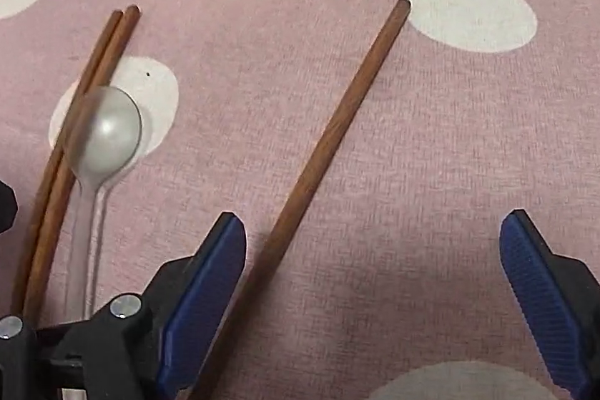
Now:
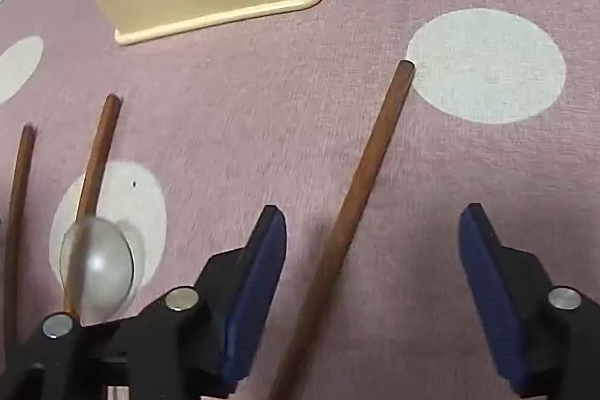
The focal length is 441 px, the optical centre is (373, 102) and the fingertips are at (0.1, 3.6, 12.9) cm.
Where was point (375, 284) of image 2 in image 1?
[371, 156]
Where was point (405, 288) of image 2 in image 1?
[398, 160]
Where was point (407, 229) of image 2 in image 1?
[400, 117]
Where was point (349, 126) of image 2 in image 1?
[353, 42]
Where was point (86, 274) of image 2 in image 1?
[91, 137]
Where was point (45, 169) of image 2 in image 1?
[55, 64]
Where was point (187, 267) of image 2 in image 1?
[195, 137]
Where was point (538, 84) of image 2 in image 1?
[514, 30]
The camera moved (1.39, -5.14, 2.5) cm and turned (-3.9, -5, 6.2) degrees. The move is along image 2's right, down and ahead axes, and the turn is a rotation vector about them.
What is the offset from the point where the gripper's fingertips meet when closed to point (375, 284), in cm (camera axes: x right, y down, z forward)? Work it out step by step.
In image 1: (371, 156)
Lens distortion: too large to triangulate
Estimated depth ≈ 13.6 cm
Right of the camera ≈ 0.1 cm
Down from the camera ≈ 6.0 cm
From the fingertips = (right, down, depth) - fingertips = (0.1, 6.0, 13.6) - (0.1, 3.6, 12.9) = (0.0, 2.4, 0.7) cm
Would the fingertips close on that exact spot? no
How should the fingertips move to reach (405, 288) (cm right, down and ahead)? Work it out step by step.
In image 1: (398, 160)
Lens distortion: too large to triangulate
Estimated depth ≈ 13.4 cm
Right of the camera ≈ 1.1 cm
Down from the camera ≈ 6.0 cm
From the fingertips = (right, down, depth) - fingertips = (1.1, 6.0, 13.4) - (0.1, 3.6, 12.9) = (1.0, 2.4, 0.5) cm
Would the fingertips close on that exact spot? no
